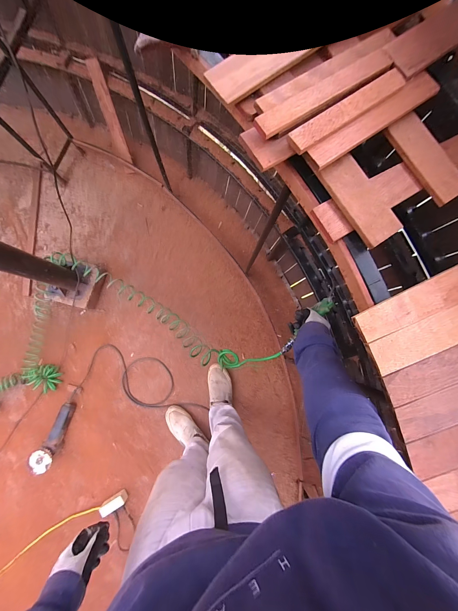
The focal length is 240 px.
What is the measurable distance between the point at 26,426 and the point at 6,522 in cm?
42.2

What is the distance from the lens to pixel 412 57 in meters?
0.381

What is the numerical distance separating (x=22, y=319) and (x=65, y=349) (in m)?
0.282

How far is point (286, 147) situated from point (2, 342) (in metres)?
1.495

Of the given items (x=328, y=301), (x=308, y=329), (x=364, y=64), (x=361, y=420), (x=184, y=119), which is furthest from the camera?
(x=184, y=119)

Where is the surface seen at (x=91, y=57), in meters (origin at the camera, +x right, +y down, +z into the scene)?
(-0.558, -1.006, 0.963)

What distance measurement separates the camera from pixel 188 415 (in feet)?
3.631

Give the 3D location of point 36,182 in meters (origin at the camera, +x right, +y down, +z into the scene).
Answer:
(-0.964, -0.616, 1.191)

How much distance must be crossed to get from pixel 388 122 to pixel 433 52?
5.48 inches

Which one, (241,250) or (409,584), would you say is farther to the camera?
(241,250)

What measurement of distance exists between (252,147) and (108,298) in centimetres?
103.7

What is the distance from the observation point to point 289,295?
121.2cm

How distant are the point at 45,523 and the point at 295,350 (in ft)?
4.558

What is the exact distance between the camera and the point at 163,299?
1200 millimetres

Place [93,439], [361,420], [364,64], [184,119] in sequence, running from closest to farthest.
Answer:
[361,420]
[364,64]
[184,119]
[93,439]

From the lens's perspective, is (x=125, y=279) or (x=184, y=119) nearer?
(x=184, y=119)

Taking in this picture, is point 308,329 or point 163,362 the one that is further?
point 163,362

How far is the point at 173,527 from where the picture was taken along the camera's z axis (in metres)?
0.481

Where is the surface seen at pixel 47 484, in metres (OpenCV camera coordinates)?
(-0.828, 0.818, 1.083)

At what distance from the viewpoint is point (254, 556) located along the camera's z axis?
0.719 feet

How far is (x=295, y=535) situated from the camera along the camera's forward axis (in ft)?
0.730

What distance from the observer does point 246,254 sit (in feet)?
3.987

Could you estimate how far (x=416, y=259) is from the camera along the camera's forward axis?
2.188 ft
